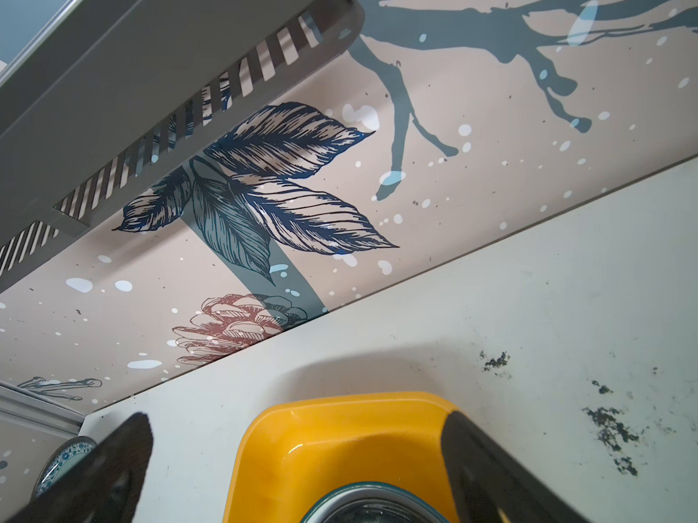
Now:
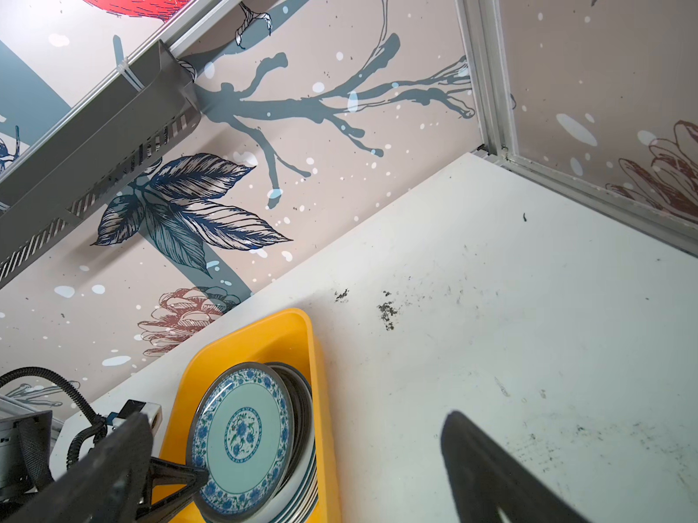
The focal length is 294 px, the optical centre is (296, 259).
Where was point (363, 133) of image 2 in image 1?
[573, 87]
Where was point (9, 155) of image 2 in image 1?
out of view
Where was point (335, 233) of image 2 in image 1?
[463, 244]
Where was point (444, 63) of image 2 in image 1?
out of view
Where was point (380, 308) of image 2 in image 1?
[592, 416]
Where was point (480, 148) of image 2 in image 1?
out of view
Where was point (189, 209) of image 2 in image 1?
[257, 190]
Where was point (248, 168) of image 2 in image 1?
[361, 134]
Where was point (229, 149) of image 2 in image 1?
[339, 98]
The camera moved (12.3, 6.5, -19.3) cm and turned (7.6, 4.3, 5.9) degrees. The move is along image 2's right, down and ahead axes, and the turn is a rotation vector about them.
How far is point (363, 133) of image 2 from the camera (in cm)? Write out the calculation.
In image 1: (573, 87)
Lens distortion: small, but non-square pixels can throw off triangulation
Depth by eye ≈ 53.6 cm
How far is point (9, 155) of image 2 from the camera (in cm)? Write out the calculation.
In image 1: out of view, so can't triangulate
Depth by eye ≈ 45.8 cm
